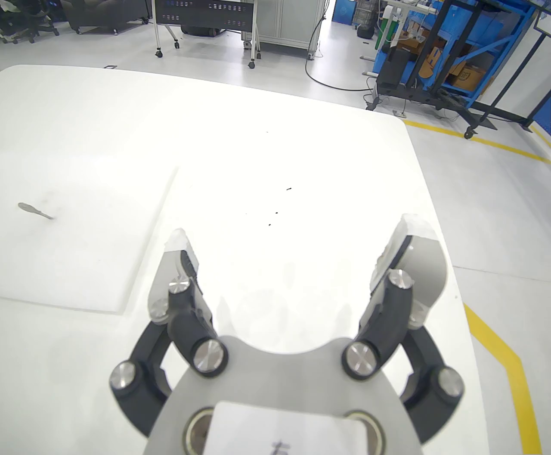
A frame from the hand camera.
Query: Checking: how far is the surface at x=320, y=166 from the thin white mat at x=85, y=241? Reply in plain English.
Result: Measured in 3D, the distance from the surface at x=320, y=166 to the thin white mat at x=85, y=241 is 12.1 inches.
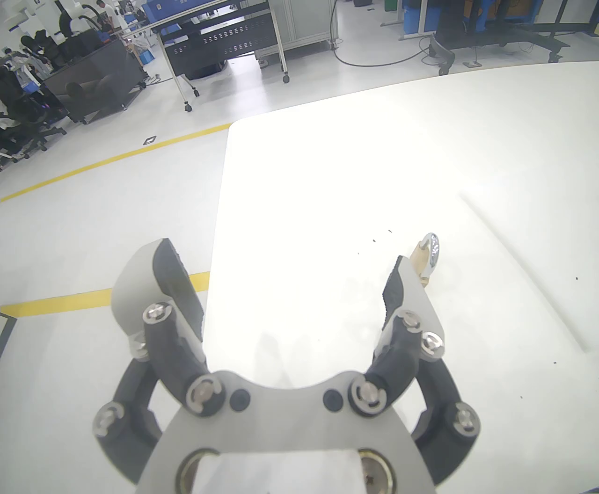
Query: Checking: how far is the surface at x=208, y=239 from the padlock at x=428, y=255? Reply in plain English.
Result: Measured in 3D, the distance from the surface at x=208, y=239 to the padlock at x=428, y=255 is 47.2 inches.
